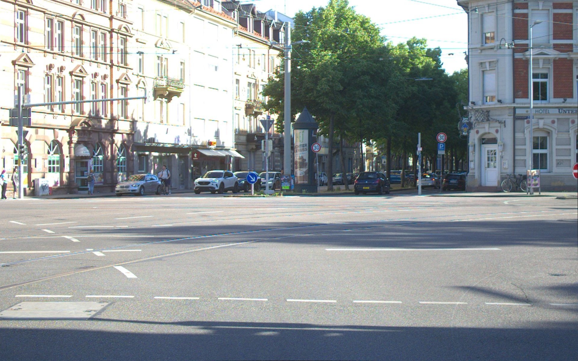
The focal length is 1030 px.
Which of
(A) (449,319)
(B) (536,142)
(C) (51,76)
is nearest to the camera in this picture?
(A) (449,319)

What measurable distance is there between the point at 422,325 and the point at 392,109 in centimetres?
6044

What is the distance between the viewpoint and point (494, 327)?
954 centimetres

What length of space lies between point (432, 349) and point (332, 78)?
5813cm

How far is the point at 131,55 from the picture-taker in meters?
75.1

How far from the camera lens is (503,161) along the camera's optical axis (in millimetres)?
58780

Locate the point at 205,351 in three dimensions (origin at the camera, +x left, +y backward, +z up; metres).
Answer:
(0.64, -8.08, -1.36)

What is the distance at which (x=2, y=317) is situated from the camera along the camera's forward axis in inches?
371

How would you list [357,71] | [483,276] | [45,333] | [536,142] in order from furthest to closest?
[357,71] → [536,142] → [483,276] → [45,333]

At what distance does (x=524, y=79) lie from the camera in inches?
2265

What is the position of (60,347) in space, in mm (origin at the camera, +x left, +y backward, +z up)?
(1759, -8001, -1316)

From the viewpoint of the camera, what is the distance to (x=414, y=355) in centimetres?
803

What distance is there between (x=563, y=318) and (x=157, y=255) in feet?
23.8

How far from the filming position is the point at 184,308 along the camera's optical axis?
10.2m

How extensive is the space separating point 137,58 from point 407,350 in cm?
6933

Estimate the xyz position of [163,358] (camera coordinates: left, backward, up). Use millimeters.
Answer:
(929, -7786, -1360)

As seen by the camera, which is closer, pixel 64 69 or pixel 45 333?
pixel 45 333

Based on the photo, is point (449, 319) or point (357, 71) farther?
point (357, 71)

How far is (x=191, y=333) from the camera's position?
29.2ft

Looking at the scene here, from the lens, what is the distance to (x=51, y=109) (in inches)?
2503

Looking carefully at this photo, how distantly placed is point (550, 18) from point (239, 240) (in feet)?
141

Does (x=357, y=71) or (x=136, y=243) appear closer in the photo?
(x=136, y=243)

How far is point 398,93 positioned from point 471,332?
6055cm
